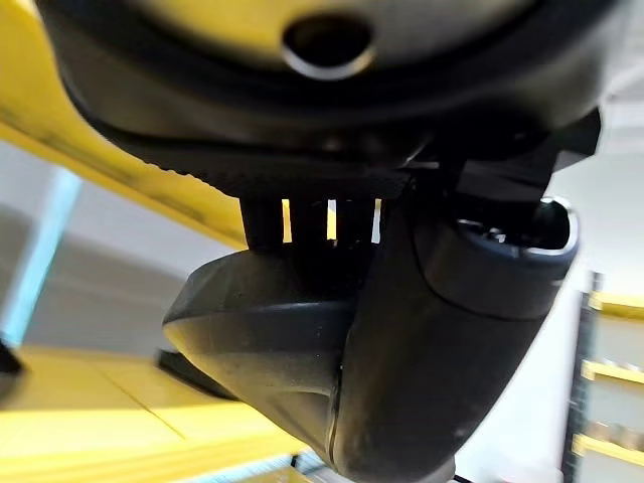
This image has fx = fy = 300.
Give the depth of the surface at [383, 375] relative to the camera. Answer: Depth: 0.077 meters.
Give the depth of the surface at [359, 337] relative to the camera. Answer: Depth: 0.081 meters.
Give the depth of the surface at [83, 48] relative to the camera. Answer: Depth: 0.044 meters.
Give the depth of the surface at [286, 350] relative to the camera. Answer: Depth: 0.093 meters.
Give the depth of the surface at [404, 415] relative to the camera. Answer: Depth: 0.079 meters.
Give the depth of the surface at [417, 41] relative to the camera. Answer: Depth: 0.045 meters.
